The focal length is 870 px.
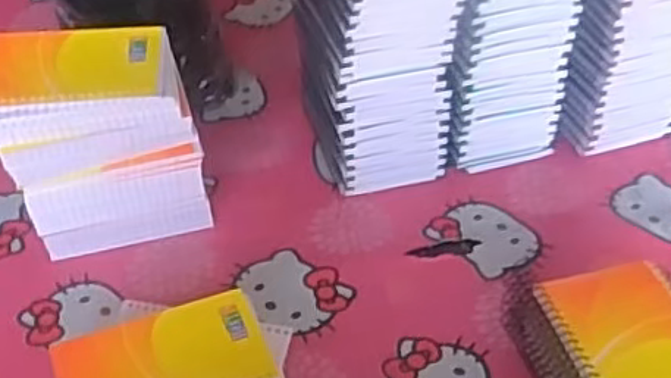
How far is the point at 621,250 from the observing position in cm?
69.3

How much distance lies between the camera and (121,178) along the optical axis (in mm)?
640

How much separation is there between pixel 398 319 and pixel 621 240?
200mm

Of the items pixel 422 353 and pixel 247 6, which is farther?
pixel 247 6

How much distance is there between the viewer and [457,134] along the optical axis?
2.393ft

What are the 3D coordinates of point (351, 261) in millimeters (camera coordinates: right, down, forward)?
(12, 57, 682)

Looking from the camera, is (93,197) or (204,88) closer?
(93,197)

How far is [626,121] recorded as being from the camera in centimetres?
77.4

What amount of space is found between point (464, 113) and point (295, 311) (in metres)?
0.215

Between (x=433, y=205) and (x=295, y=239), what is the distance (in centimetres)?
12.2

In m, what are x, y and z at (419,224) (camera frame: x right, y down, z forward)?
(0.068, 0.029, 0.716)

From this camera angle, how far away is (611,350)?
1.753 ft

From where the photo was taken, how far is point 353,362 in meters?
0.609

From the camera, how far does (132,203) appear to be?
0.662m

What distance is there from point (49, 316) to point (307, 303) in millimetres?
194

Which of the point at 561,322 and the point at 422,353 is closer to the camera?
the point at 561,322

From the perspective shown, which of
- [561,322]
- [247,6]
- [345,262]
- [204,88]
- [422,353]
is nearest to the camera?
[561,322]

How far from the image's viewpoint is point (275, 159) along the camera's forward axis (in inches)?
30.42

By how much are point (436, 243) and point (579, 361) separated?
0.189 metres

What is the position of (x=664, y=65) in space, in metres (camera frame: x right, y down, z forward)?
(0.274, -0.103, 0.743)

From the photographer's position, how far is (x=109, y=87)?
0.581 metres

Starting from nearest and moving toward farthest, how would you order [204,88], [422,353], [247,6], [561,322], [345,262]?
[561,322], [422,353], [345,262], [204,88], [247,6]

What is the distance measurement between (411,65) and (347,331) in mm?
209
